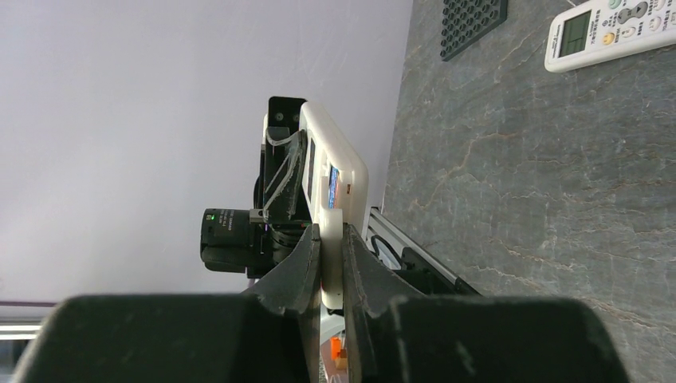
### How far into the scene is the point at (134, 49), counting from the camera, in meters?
0.624 m

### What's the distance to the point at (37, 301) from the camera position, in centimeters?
68.2 cm

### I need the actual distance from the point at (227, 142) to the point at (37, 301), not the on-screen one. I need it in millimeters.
494 mm

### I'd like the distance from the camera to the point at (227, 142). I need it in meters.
0.691 m

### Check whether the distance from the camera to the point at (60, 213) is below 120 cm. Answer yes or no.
yes

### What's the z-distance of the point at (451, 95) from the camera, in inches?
19.4 in

